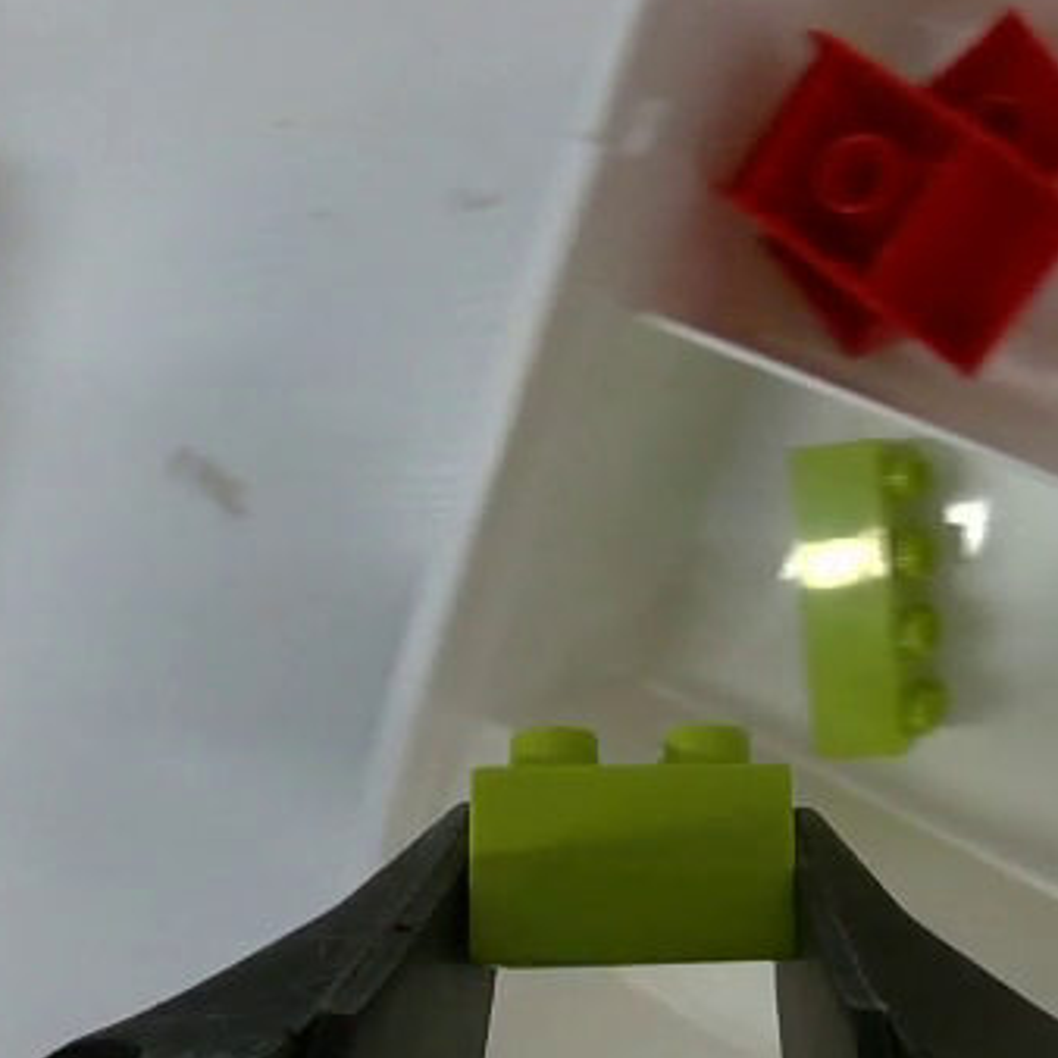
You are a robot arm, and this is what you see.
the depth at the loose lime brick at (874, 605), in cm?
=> 24.5cm
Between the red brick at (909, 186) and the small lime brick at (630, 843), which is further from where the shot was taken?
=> the red brick
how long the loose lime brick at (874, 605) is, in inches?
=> 2.5in
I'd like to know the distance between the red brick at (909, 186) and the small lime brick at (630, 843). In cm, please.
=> 13.6cm
